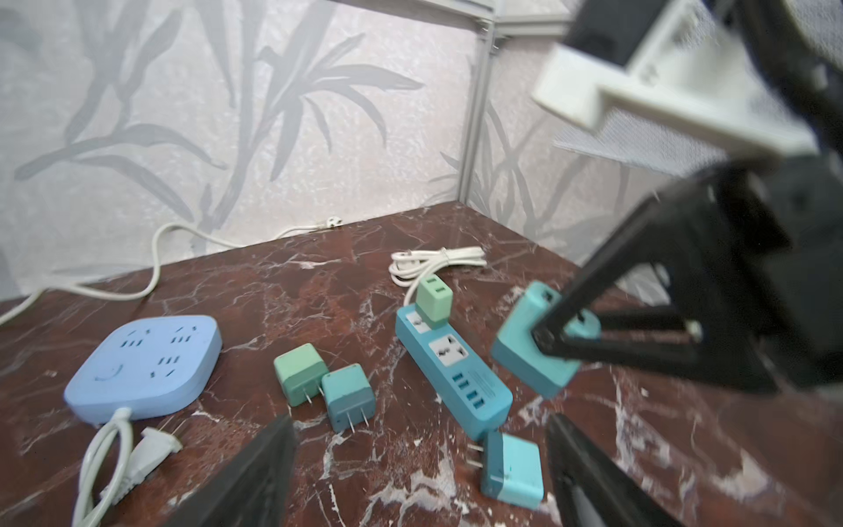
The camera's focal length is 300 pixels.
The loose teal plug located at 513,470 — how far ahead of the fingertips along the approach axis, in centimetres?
About 8.0 centimetres.

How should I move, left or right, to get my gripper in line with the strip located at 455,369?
Right.

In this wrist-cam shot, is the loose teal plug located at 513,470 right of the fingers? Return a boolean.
True

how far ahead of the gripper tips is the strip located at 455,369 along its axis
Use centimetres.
About 16.7 centimetres.

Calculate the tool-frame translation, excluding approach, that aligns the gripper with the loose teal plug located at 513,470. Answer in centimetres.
7.6 centimetres right; 15.8 centimetres down.

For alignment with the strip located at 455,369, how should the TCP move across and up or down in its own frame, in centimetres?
4.0 centimetres right; 14.4 centimetres down.

